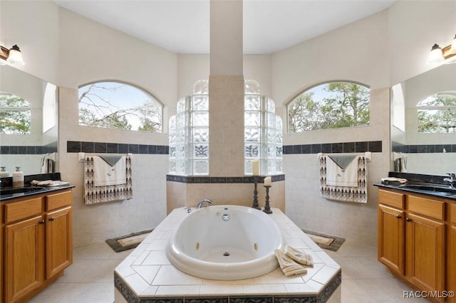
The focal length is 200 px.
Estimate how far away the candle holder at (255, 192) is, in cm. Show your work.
Opposite edges: (254, 175), (256, 209)
Actual size: about 39.4 cm
Size in pixels = sqrt((256 - 254)^2 + (209 - 175)^2) = 34 px
Distance = focal length * actual size / size in pixels = 200 * 39.4 / 34 = 231.8 cm
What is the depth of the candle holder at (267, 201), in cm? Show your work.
Opposite edges: (266, 185), (267, 214)
Actual size: about 31.9 cm
Size in pixels = sqrt((267 - 266)^2 + (214 - 185)^2) = 29 px
Distance = focal length * actual size / size in pixels = 200 * 31.9 / 29 = 220.0 cm
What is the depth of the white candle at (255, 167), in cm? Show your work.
Opposite edges: (255, 159), (255, 175)
Actual size: about 19.8 cm
Size in pixels = 175 - 159 = 16 px
Distance = focal length * actual size / size in pixels = 200 * 19.8 / 16 = 247.5 cm
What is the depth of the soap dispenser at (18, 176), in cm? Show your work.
Opposite edges: (18, 166), (18, 187)
Actual size: about 19.8 cm
Size in pixels = 187 - 166 = 21 px
Distance = focal length * actual size / size in pixels = 200 * 19.8 / 21 = 188.6 cm
